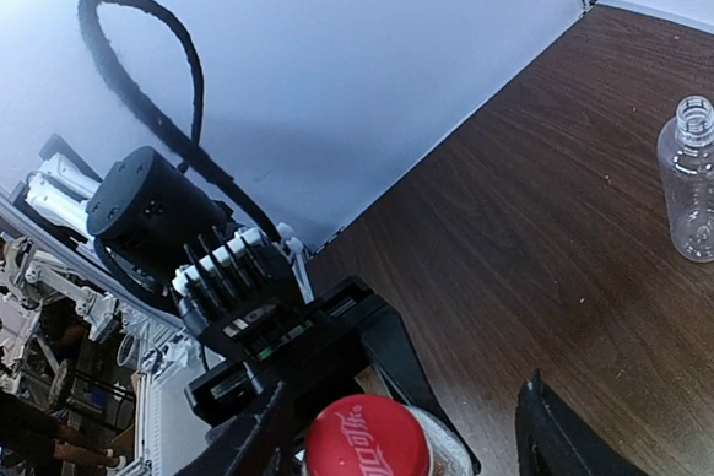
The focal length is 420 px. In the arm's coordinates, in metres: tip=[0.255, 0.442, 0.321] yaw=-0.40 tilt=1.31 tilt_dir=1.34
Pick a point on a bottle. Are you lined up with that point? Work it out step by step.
Bottle: pixel (699, 145)
Where the gripper would land, going straight down: (405, 405)
Gap right in the image ≈ 0.150 m
Gap up in the image ≈ 0.158 m
Image right, in the arm's axes = (cos(yaw), sin(yaw)) = (cos(-0.40), sin(-0.40)) = (0.921, -0.389)
Image up, in the arm's axes = (-sin(yaw), cos(yaw)) = (0.389, 0.921)
Move = gap right × image right + gap up × image up = 0.150 × (0.921, -0.389) + 0.158 × (0.389, 0.921) = (0.200, 0.087) m
Target = tip + move = (0.255, 0.442) + (0.200, 0.087) = (0.455, 0.529) m
Length of the move = √(0.200² + 0.087²) = 0.218 m
Lined up (within 0.02 m)? 0.218 ≥ 0.02, so no
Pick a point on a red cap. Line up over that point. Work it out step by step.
Red cap: pixel (363, 437)
Where the gripper would land, going straight down: (405, 405)
Gap right in the image ≈ -0.005 m
Gap up in the image ≈ -0.010 m
Image right, in the arm's axes = (cos(yaw), sin(yaw)) = (cos(-0.40), sin(-0.40)) = (0.921, -0.389)
Image up, in the arm's axes = (-sin(yaw), cos(yaw)) = (0.389, 0.921)
Move = gap right × image right + gap up × image up = -0.005 × (0.921, -0.389) + (-0.010) × (0.389, 0.921) = (-0.008, -0.007) m
Target = tip + move = (0.255, 0.442) + (-0.008, -0.007) = (0.247, 0.435) m
Length of the move = √((-0.008)² + (-0.007)²) = 0.011 m
Lined up before the move (within 0.02 m)? 0.011 < 0.02, so yes
